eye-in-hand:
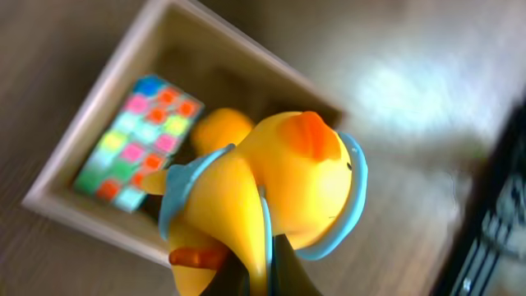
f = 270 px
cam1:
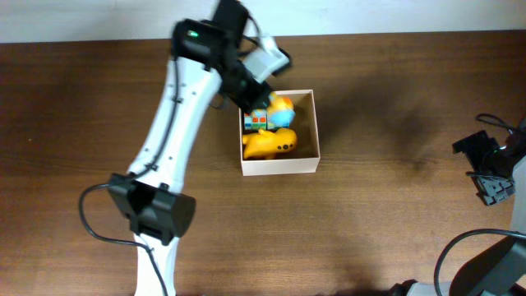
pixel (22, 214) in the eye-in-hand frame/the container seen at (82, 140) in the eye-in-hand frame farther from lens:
pixel (22, 214) in the eye-in-hand frame
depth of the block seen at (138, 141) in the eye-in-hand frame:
243 mm
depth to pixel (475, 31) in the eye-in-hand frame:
405 mm
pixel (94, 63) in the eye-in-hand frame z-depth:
286 mm
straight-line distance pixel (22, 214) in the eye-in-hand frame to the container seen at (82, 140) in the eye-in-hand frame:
146 mm
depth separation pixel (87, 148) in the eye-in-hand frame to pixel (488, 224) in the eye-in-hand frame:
173 mm
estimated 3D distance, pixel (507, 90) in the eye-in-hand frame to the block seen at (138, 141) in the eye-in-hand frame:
542 mm
